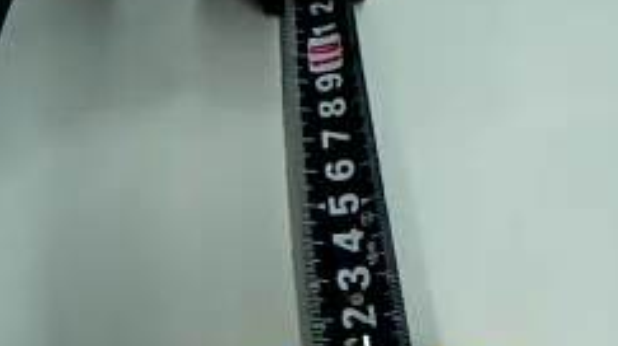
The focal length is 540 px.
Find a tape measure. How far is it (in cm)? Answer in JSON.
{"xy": [354, 316], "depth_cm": 11.8}
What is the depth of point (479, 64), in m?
0.172
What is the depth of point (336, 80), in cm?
15.2
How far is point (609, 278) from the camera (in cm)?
13.2
